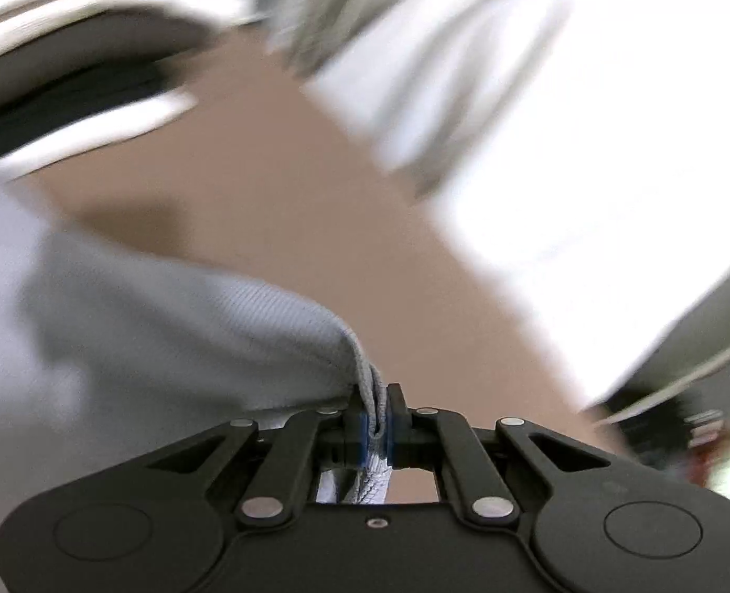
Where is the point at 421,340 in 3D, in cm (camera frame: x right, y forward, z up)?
(5.1, 34.5, -3.9)

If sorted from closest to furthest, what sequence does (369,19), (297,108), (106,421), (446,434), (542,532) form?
(542,532) → (446,434) → (106,421) → (297,108) → (369,19)

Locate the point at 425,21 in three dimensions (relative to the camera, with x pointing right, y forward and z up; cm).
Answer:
(10.6, 57.1, 49.8)

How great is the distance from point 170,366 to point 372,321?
0.600 ft

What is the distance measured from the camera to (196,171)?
0.330 meters

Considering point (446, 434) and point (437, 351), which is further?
point (437, 351)

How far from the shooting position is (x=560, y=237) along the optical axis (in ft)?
1.768

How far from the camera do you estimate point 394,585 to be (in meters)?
0.040

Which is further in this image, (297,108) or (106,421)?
(297,108)

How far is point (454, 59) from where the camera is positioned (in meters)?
0.548

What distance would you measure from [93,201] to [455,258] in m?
0.379

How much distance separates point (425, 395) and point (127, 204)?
29.6cm

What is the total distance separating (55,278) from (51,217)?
100 mm

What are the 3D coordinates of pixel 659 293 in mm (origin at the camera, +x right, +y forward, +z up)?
(457, 478, 8)

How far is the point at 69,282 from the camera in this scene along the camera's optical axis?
0.180m

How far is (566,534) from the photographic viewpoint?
0.045 meters

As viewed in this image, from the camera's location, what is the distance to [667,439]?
62.9 cm

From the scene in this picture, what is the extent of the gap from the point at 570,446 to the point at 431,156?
597 mm

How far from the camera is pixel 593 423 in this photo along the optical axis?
0.411 metres

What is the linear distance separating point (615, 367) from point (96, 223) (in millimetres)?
731

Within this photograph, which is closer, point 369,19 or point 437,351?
point 437,351

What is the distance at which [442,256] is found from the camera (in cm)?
43.3

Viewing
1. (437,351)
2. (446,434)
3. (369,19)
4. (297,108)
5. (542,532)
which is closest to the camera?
(542,532)
